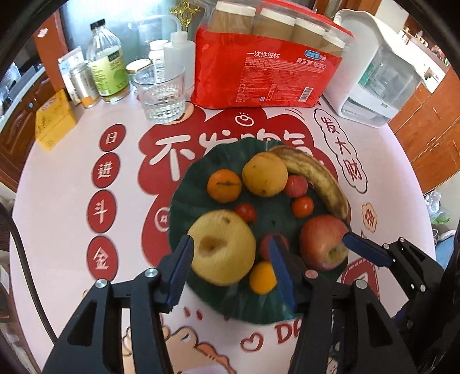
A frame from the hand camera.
1. If the red apple at (323, 242) had been mistakenly moved to exactly where the tangerine at (224, 185) is, which way would it need to go back in the image, left or right?
right
2. After the wrist spins the camera half a turn around its viewing axis, where would the banana at (316, 178) be relative to the yellow pear at (223, 247): right or left?
left
3. Does a push to the left in the image carry the tangerine at (224, 185) toward or away from the red apple at (323, 242)?
away from
4. If the photo were cut along a vertical line running between the banana at (316, 178) and the yellow pear at (223, 247), which piece would hold the yellow pear at (223, 247), the left or right one?
left
